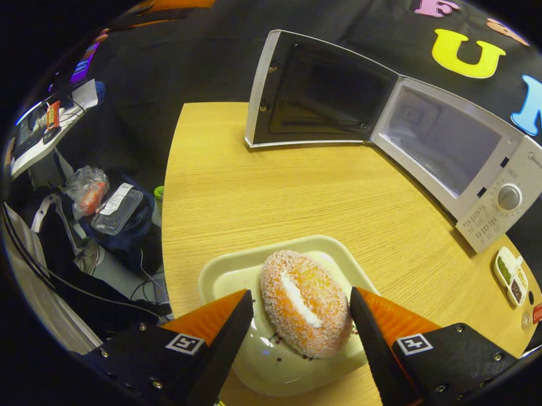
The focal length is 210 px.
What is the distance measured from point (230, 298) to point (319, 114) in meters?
0.36

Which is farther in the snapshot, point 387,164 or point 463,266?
point 387,164

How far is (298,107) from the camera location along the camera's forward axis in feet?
1.02

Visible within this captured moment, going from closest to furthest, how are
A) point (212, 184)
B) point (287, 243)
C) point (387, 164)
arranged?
point (287, 243) < point (212, 184) < point (387, 164)

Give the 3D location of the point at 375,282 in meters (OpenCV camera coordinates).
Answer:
(0.112, 0.099, 0.185)

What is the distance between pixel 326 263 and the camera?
0.20 m

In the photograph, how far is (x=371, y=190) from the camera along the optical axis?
317 millimetres

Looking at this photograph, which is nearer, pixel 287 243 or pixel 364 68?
pixel 287 243

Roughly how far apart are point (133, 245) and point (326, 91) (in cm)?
75.1

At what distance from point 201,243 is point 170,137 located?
3.863ft

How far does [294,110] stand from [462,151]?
349mm

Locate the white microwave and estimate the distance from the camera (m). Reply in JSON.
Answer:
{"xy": [467, 154], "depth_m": 0.249}

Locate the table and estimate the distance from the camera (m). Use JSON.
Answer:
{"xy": [250, 192], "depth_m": 0.270}

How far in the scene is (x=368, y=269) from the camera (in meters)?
0.20

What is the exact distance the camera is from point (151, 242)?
0.69 meters

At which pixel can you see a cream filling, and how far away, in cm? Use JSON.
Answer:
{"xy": [312, 318], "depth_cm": 11.4}

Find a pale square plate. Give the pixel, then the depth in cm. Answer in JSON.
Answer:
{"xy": [235, 274], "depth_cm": 18.1}

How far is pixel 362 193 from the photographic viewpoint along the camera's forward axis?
12.04 inches

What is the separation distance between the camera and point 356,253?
213mm

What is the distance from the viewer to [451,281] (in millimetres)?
182

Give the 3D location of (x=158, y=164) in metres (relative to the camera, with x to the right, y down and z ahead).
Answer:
(-0.746, -0.286, 1.166)
